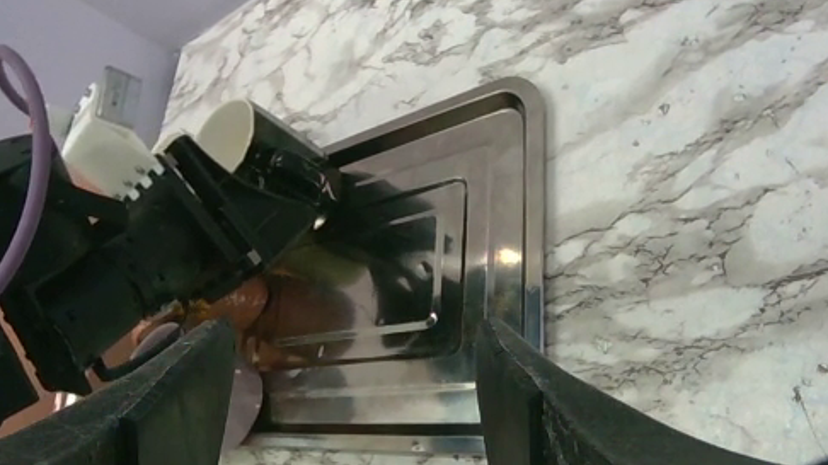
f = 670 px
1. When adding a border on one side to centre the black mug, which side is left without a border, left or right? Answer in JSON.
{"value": "right"}
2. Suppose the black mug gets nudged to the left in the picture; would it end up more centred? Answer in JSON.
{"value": "no"}
